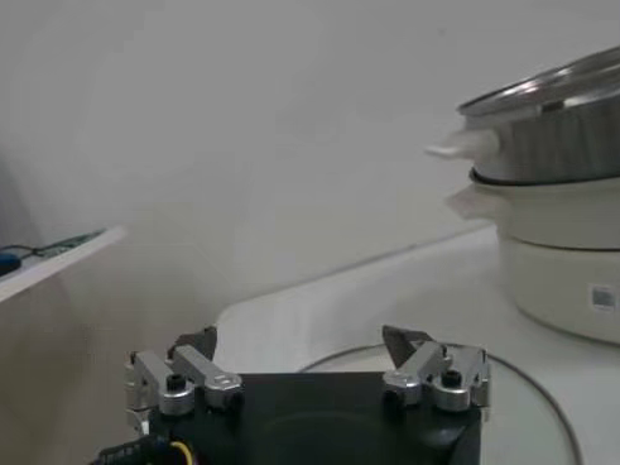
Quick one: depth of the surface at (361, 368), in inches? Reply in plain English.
The distance from the camera to the surface at (361, 368) is 17.0 inches.
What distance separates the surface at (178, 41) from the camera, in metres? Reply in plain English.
Along the camera's viewing axis, the surface at (178, 41) is 0.679 metres out.
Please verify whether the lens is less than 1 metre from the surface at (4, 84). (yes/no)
Yes.
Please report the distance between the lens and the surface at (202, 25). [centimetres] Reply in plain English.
Measured from the camera, the surface at (202, 25) is 67.2 centimetres away.
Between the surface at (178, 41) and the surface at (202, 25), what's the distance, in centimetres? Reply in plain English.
The distance separating the surface at (178, 41) and the surface at (202, 25) is roughly 4.7 centimetres.
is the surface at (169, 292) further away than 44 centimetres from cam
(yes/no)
Yes.
